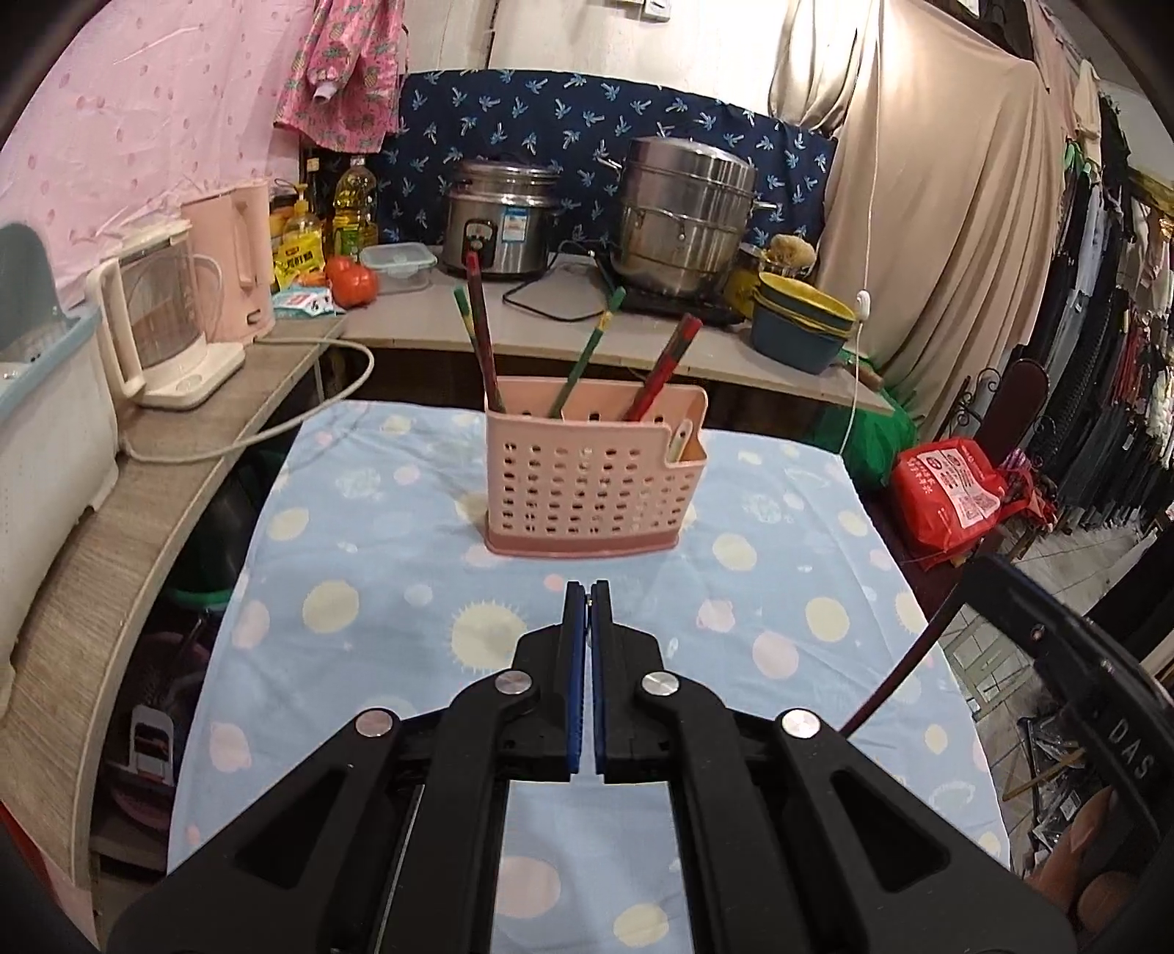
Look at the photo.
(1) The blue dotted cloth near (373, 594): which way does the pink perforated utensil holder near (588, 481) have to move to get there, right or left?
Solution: Left.
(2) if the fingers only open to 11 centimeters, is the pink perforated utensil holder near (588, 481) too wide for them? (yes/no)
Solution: Yes.
